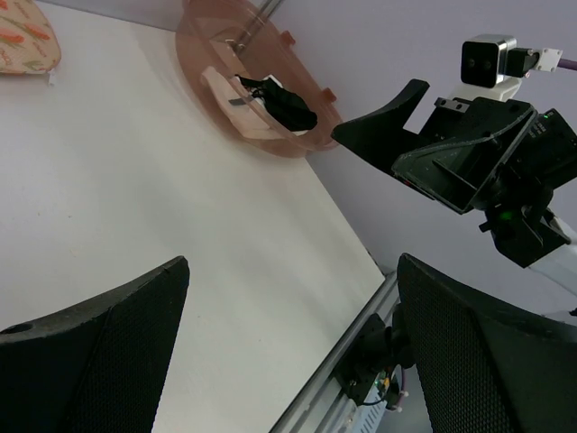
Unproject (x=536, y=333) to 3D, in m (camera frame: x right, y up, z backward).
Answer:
(0.048, -0.023, -0.069)

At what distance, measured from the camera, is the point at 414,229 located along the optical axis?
84.4 cm

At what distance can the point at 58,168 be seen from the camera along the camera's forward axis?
1.376ft

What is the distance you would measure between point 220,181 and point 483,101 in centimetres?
42.1

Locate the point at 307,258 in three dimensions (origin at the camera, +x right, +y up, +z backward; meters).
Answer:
(0.027, -0.077, -0.674)

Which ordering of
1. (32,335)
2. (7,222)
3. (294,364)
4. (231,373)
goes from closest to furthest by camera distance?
1. (32,335)
2. (7,222)
3. (231,373)
4. (294,364)

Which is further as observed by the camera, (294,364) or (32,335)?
(294,364)

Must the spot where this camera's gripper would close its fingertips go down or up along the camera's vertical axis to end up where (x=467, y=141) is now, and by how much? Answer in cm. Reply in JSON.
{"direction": "up", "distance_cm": 7.9}

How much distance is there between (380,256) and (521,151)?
57.7cm

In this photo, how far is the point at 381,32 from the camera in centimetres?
76.4

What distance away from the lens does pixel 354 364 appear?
0.591m

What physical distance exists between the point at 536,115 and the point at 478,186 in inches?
2.74

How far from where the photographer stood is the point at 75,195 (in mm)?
418

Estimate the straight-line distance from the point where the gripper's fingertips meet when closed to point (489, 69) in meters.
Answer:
0.299

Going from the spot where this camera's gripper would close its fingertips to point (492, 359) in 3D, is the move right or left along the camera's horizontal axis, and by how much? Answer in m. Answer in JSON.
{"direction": "right", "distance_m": 0.045}

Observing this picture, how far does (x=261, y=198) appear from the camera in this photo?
0.665 meters

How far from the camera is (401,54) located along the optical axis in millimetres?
757

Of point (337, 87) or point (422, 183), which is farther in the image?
point (337, 87)

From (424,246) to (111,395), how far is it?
32.94 inches

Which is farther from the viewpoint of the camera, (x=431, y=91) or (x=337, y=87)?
(x=337, y=87)

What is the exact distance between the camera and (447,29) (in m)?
0.700

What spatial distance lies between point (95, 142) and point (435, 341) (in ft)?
1.644

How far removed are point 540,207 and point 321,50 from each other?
2.115ft

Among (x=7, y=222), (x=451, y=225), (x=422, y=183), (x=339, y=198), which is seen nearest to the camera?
(x=422, y=183)

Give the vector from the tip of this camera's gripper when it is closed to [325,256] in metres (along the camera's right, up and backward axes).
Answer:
(0.065, -0.059, -0.566)

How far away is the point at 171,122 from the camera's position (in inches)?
23.52

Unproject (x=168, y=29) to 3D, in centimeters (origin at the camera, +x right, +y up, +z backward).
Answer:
(-26.1, 39.4, -72.9)
